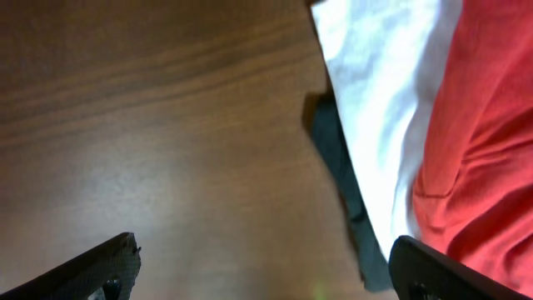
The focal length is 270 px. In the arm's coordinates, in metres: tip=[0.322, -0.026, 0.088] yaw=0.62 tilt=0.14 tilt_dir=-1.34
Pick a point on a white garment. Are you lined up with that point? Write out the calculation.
White garment: at (386, 37)
Where the gripper would land: (272, 123)
Error right in the image ≈ 0.059 m
Error up in the image ≈ 0.055 m
Image right, in the arm's axes = (cos(yaw), sin(yaw)) = (cos(0.62), sin(0.62)) = (0.814, 0.581)
Image up, in the arm's axes = (-sin(yaw), cos(yaw)) = (-0.581, 0.814)
Move = error right * image right + error up * image up = 0.059 * (0.814, 0.581) + 0.055 * (-0.581, 0.814) = (0.016, 0.079) m
New position = tip + move = (0.322, -0.026) + (0.016, 0.079) = (0.338, 0.053) m
Distance to move = sqrt(0.016^2 + 0.079^2) = 0.081 m
Lined up (within 0.02 m)? 0.081 >= 0.02, so no
